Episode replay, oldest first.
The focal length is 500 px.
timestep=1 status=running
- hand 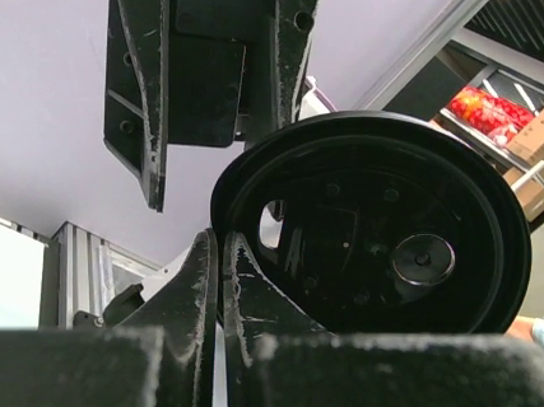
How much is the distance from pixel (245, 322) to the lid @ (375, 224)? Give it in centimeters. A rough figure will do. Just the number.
8

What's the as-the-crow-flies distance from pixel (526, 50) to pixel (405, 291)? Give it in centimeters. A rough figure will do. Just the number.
520

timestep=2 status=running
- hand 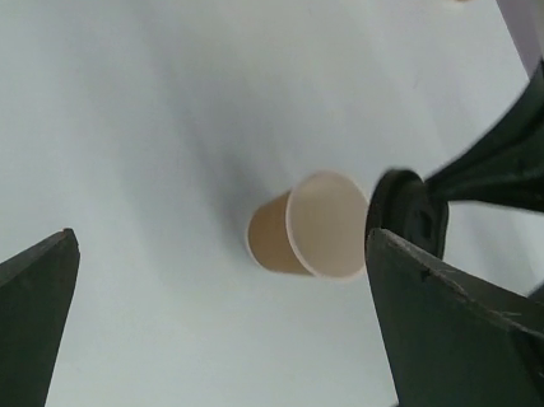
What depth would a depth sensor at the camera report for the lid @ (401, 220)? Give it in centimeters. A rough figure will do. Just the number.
31

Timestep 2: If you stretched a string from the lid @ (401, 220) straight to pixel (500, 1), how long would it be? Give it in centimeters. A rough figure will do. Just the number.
69

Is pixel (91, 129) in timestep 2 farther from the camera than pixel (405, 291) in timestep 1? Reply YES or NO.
YES.

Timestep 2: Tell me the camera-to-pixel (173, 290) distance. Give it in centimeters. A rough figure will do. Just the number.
41

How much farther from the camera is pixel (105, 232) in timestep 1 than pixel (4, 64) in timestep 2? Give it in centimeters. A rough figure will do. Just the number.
54

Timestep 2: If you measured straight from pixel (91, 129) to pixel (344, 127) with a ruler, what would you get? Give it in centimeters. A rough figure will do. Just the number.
28

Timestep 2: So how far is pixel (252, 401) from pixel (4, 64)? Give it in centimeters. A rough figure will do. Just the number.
35

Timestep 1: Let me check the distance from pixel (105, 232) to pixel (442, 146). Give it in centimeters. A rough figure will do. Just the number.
85

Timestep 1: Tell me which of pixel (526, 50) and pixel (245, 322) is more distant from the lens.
pixel (526, 50)

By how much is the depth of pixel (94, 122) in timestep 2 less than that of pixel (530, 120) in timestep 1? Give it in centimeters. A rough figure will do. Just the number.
371

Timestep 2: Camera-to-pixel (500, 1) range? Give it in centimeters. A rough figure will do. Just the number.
83

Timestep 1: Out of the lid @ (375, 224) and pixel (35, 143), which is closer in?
lid @ (375, 224)

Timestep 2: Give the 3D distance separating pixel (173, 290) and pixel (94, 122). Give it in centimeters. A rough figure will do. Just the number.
15

